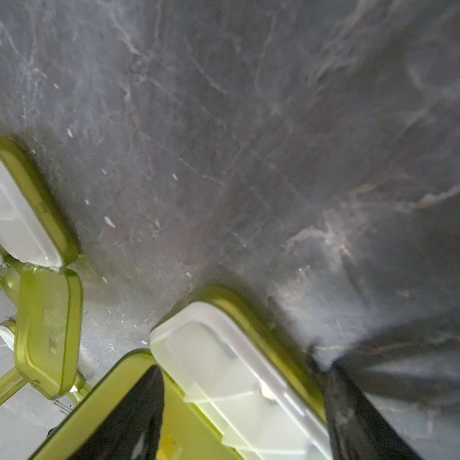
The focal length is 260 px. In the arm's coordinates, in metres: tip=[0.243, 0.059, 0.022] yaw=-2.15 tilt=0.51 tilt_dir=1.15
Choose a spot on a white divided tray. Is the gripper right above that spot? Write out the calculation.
White divided tray: pixel (226, 376)
Where the gripper would land: (250, 375)
Gap right in the image: about -0.012 m
Gap up in the image: about -0.011 m
Image right, in the arm's axes = (cos(yaw), sin(yaw)) = (cos(-2.15), sin(-2.15)) = (-0.547, -0.837)
Image up, in the arm's axes = (-sin(yaw), cos(yaw)) = (0.837, -0.547)
Move = gap right * image right + gap up * image up = -0.012 * (-0.547, -0.837) + (-0.011) * (0.837, -0.547) = (-0.003, 0.016) m
Target = tip + move = (0.243, 0.059) + (-0.003, 0.016) = (0.240, 0.075) m
Distance to move = sqrt((-0.003)^2 + 0.016^2) = 0.016 m
Lined up (within 0.02 m)? 0.016 < 0.02, so yes
